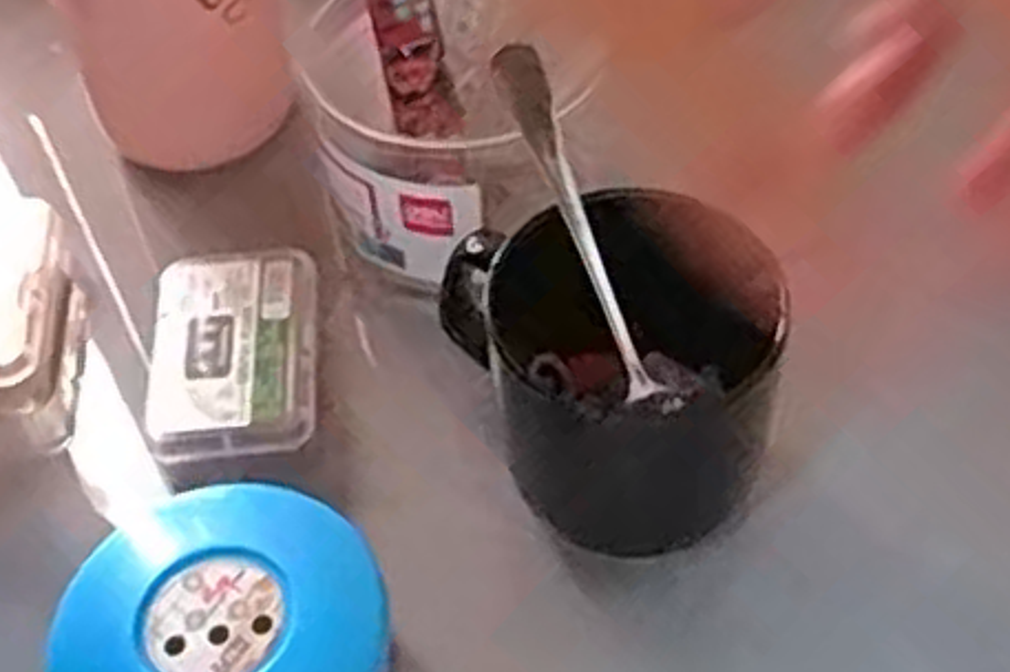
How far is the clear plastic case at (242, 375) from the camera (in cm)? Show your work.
Opposite edges: (234, 253), (234, 460)
True size ≈ 7.6 cm
Size in the image = 460 - 253 = 207 px
Focal length ≈ 1250 px
Distance from the camera = focal length × true size / size in the image = 1250 × 7.6 / 207 = 45.9 cm
